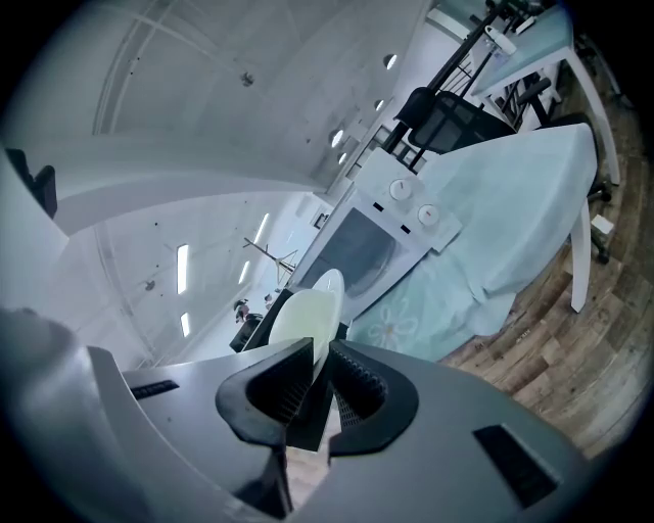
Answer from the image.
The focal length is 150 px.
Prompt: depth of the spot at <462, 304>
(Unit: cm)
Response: 19.5cm

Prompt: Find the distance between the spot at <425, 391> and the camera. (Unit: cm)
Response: 4.2cm

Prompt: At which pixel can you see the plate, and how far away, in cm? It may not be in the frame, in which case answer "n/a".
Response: <304, 312>, 13.6cm

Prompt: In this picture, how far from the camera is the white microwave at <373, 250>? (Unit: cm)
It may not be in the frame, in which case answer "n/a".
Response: 37.5cm

